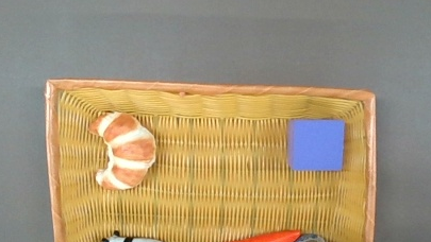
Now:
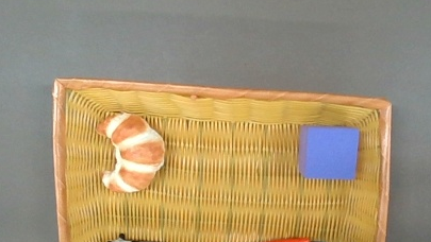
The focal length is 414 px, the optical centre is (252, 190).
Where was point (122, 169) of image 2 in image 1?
[115, 166]
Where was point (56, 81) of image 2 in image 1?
[48, 82]
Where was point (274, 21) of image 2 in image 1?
[259, 19]
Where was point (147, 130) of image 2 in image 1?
[138, 127]
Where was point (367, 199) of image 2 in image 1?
[356, 189]
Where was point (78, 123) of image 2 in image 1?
[70, 123]
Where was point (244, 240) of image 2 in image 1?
[236, 234]
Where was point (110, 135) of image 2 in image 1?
[102, 133]
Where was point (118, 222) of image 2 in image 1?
[113, 219]
